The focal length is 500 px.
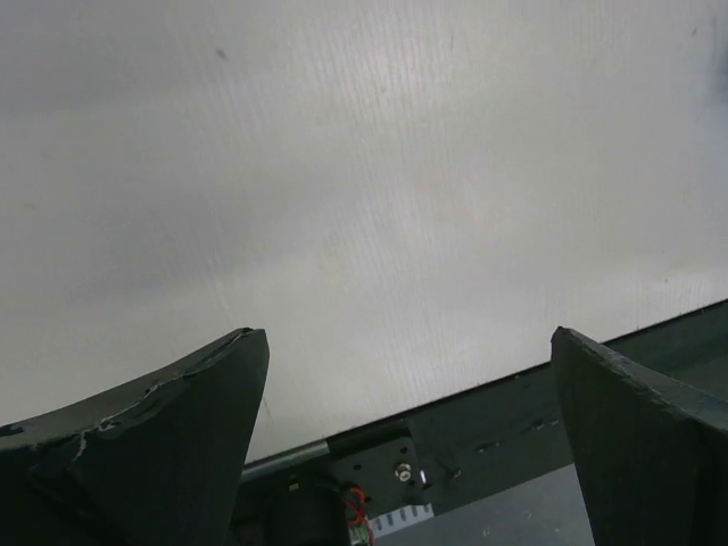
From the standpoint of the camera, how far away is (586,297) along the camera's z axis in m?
0.379

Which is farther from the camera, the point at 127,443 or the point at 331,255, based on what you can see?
the point at 331,255

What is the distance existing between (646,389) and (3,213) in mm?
312

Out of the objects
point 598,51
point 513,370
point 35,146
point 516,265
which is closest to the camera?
point 35,146

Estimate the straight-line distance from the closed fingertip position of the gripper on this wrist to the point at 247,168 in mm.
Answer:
180

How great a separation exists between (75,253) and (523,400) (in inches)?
13.49

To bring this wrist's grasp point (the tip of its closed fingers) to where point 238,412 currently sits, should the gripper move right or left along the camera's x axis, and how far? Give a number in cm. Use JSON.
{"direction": "left", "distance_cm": 4.5}

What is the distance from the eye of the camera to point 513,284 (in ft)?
1.179

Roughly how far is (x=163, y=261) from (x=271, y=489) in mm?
199

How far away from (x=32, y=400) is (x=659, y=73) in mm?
457

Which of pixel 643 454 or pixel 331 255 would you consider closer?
pixel 643 454

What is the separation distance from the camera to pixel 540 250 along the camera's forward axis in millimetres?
352

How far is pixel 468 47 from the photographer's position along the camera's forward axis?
0.284 m

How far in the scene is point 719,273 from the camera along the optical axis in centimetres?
40.1

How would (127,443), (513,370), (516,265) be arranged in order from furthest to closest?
(513,370) > (516,265) > (127,443)

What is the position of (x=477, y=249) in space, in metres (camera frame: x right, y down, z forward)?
(0.080, -0.016, 0.341)

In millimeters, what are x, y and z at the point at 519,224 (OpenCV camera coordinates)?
(109, -34, 339)

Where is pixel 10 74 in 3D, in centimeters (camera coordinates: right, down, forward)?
(-16.8, -9.5, 25.2)

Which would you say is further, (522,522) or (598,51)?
(522,522)

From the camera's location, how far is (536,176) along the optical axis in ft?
1.071

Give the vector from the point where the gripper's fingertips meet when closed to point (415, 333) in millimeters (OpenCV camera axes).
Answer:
(25, 25, 211)

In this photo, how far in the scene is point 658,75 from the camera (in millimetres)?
313

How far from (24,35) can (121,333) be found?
0.541 feet

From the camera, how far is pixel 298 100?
280 mm

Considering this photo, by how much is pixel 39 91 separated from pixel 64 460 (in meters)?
0.251

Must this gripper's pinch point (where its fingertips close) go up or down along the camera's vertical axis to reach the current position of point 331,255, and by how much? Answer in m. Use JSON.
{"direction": "up", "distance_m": 0.031}

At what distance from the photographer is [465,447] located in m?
0.419
